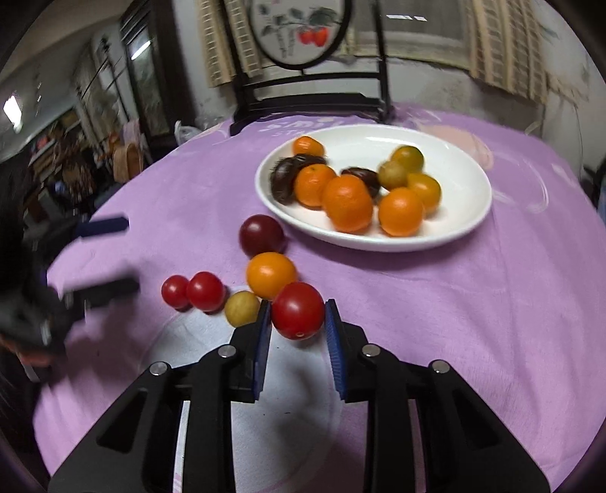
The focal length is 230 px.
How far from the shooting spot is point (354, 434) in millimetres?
95

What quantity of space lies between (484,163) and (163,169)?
56.4 cm

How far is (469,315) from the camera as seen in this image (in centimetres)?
12.7

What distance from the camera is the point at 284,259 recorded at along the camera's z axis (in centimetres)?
15.8

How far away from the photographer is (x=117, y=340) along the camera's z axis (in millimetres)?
154

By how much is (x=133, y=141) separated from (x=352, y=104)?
181.4cm

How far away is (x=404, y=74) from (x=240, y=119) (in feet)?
2.46

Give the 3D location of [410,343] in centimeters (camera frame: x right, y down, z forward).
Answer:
(6.8, 6.1, 12.7)

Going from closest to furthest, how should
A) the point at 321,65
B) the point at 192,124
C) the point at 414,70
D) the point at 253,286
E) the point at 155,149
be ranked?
the point at 253,286
the point at 414,70
the point at 321,65
the point at 192,124
the point at 155,149

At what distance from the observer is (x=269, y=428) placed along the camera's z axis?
10.5cm

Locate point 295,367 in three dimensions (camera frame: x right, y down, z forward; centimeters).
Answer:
(-0.4, 7.5, 13.1)

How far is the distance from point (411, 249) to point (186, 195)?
300mm

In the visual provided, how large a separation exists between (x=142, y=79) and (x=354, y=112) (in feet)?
5.50

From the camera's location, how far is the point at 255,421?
0.11 m

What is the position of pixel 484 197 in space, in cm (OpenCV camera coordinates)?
(17.0, -4.6, 16.7)

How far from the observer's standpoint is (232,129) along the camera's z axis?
0.49 meters

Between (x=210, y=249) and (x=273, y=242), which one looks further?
(x=210, y=249)

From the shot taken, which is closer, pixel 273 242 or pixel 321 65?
pixel 273 242

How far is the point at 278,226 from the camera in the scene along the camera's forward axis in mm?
187

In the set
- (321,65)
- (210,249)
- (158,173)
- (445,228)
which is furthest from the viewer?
(321,65)

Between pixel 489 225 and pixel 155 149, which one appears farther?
pixel 155 149

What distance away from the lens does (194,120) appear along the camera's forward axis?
1.32 m

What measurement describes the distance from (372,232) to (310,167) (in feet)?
0.28
